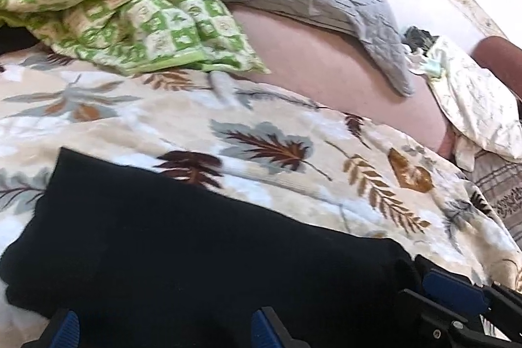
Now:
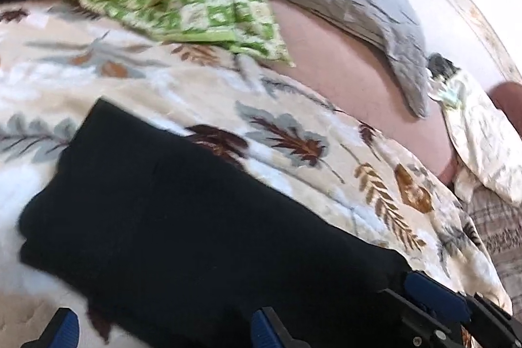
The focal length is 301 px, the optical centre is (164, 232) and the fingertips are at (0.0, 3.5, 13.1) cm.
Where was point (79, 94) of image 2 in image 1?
[53, 143]
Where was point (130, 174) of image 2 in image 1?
[94, 214]
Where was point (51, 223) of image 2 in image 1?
[26, 268]
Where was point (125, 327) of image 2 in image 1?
out of view
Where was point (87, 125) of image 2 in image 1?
[56, 173]
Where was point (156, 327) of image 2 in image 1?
out of view
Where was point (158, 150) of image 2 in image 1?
[122, 186]
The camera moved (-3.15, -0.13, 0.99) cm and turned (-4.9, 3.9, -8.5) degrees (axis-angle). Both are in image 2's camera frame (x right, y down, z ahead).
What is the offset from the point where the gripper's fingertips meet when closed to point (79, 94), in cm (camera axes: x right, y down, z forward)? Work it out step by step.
Same point in image 1: (53, 143)
Lens distortion: significant, but it mostly cancels in the depth
With the camera's turn undone = (53, 143) rotated by (4.9, -3.9, 8.5) degrees = (42, 93)
Shift in x = 42 - 79 = -37 px
Pixels from centre = 42 - 164 = -122 px
Depth = (focal length * move right - pixels from centre * move ahead) / shift = (301 * (-3.15) - (-122) * 0.99) / (-37) = (-948.15 - (-120.78)) / (-37) = -827.37 / (-37) = 22.4 cm
Right of the camera ~ -7.1 cm
Down from the camera ~ -11.4 cm
Offset = (right, down, depth) - fingertips = (-7.1, -11.4, 22.4) - (0.0, 3.5, 13.1) = (-7.1, -14.9, 9.3) cm
Would the fingertips close on that exact spot? no
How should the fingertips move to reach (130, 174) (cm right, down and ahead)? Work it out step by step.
Same point in image 1: (94, 214)
Lens distortion: small
With the camera's turn undone = (94, 214) rotated by (4.9, -3.9, 8.5) degrees = (77, 175)
Shift in x = 77 - 130 = -53 px
Pixels from centre = 77 - 164 = -87 px
Depth = (focal length * move right - pixels from centre * move ahead) / shift = (301 * (-3.15) - (-87) * 0.99) / (-53) = (-948.15 - (-86.13)) / (-53) = -862.02 / (-53) = 16.3 cm
Right of the camera = (x - centre x) * depth / focal length = (130 - 164) * 16.3 / 301 = -1.8 cm
Down from the camera = (y - centre y) * depth / focal length = (174 - 232) * 16.3 / 301 = -3.1 cm
Offset = (right, down, depth) - fingertips = (-1.8, -3.1, 16.3) - (0.0, 3.5, 13.1) = (-1.8, -6.6, 3.2) cm
Would the fingertips close on that exact spot? no
